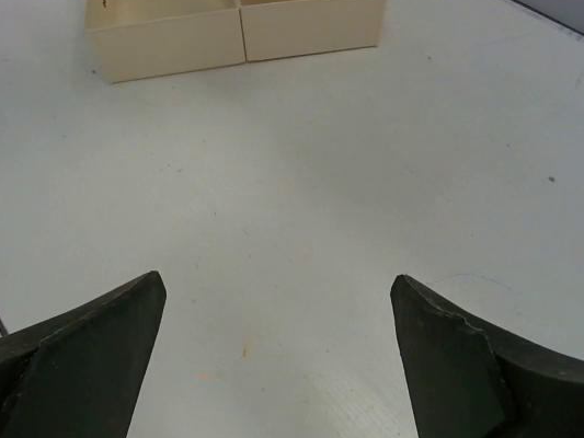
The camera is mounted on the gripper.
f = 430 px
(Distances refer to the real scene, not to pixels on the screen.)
[request] How far is it from the spot at pixel x=544, y=169 over to the spot at pixel x=53, y=160? Round it. Answer in a sentence.
[reply] The segment joining the spot at pixel x=544, y=169 and the spot at pixel x=53, y=160 has a length of 0.51 m.
[request] How far off is the spot at pixel x=53, y=160 from whoever took this picture? Round it. Answer in a sentence.
[reply] The camera sees the spot at pixel x=53, y=160 at a depth of 0.45 m.
[request] please estimate depth for the spot at pixel x=544, y=169
Round it. Answer in a sentence.
[reply] The camera is separated from the spot at pixel x=544, y=169 by 0.43 m.
[request] Which one's nearer, the spot at pixel x=335, y=307 or the spot at pixel x=219, y=174? Answer in a sentence.
[reply] The spot at pixel x=335, y=307 and the spot at pixel x=219, y=174 differ in depth, and the closer of them is the spot at pixel x=335, y=307.
[request] Say how much deeper the spot at pixel x=126, y=193 sits than the spot at pixel x=214, y=288. Round it. Answer in a sentence.
[reply] Relative to the camera, the spot at pixel x=126, y=193 is deeper than the spot at pixel x=214, y=288 by 0.06 m.
[request] depth from camera for the spot at pixel x=164, y=73
Round it. Answer in a sentence.
[reply] Along the camera's viewing axis, the spot at pixel x=164, y=73 is 0.51 m out.
[request] Report the point-to-point distance between the spot at pixel x=164, y=73 and the spot at pixel x=126, y=193. Round it. Answer in a sentence.
[reply] The estimated distance from the spot at pixel x=126, y=193 to the spot at pixel x=164, y=73 is 0.17 m.
